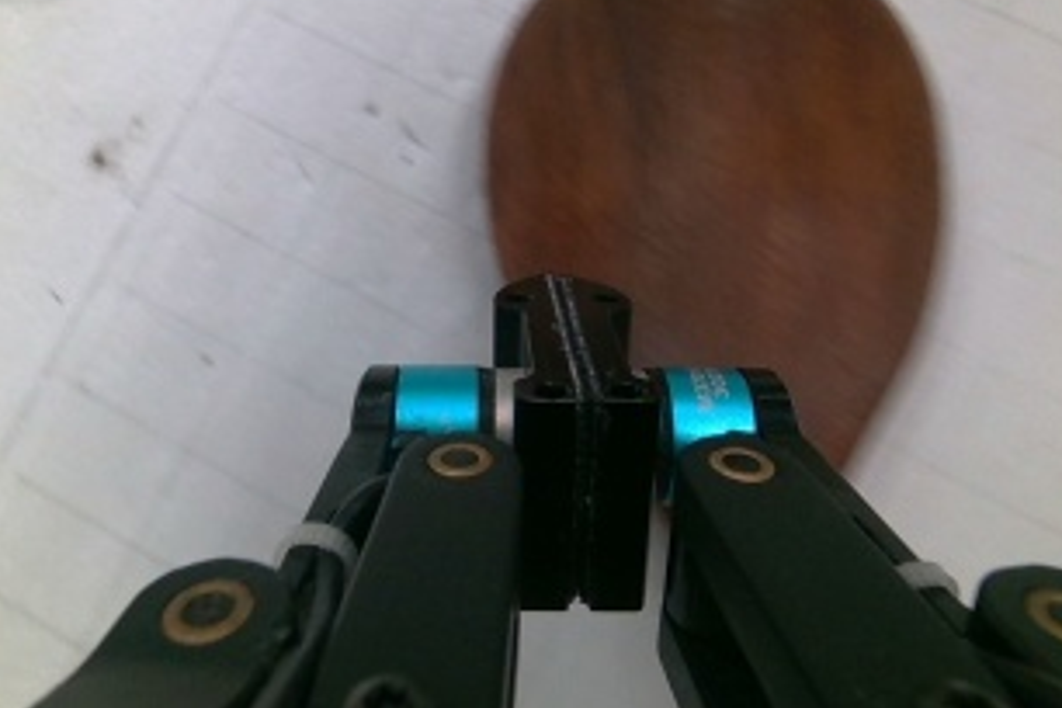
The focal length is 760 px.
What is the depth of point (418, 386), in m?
0.080
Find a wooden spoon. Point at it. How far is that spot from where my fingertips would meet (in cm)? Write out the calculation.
Where the fingertips would meet: pixel (546, 355), depth: about 11.4 cm
Wooden spoon: pixel (713, 137), depth: about 11.6 cm
Forward = object depth - fingertip depth = 11.6 - 11.4 = 0.2 cm
Right of the fingertips: about 2.6 cm
Down from the fingertips: about -3.3 cm
Straight-line distance = sqrt(forward^2 + right^2 + down^2) = sqrt(0.2^2 + 2.6^2 + (-3.3)^2) = 4.2 cm
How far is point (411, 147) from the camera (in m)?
0.137
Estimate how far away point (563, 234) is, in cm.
11.8
